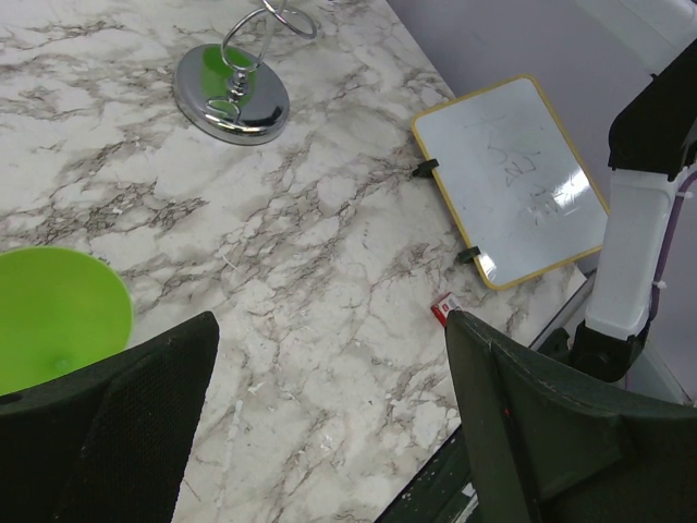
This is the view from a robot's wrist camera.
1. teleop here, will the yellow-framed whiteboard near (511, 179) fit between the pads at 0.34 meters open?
yes
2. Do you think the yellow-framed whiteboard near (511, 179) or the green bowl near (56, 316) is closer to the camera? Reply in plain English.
Between the yellow-framed whiteboard near (511, 179) and the green bowl near (56, 316), the one more in the foreground is the green bowl.
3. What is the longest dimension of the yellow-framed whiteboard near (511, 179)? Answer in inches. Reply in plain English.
The actual length of the yellow-framed whiteboard near (511, 179) is close to 11.6 inches.
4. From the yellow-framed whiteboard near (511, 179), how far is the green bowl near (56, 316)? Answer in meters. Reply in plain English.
Between the yellow-framed whiteboard near (511, 179) and the green bowl near (56, 316), the distance is 0.584 meters.
